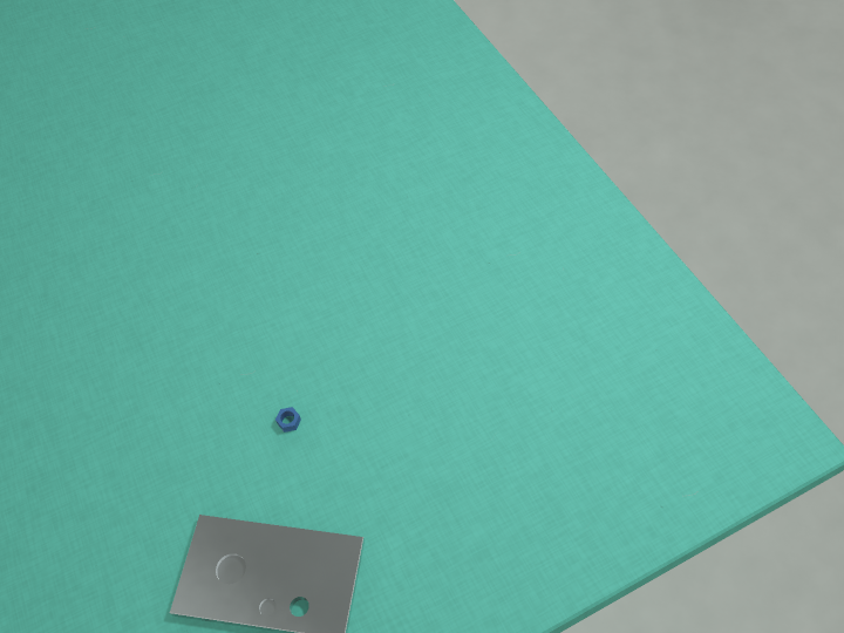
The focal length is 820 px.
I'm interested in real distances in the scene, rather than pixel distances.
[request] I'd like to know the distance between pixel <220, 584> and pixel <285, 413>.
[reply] around 133 mm
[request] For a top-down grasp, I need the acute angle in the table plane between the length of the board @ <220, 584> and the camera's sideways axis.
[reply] around 9 degrees
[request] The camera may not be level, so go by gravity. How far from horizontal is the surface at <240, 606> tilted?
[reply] around 0 degrees
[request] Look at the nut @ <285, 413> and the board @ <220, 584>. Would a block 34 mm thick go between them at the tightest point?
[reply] yes
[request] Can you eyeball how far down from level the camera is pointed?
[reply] around 57 degrees
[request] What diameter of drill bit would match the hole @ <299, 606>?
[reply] around 13 mm
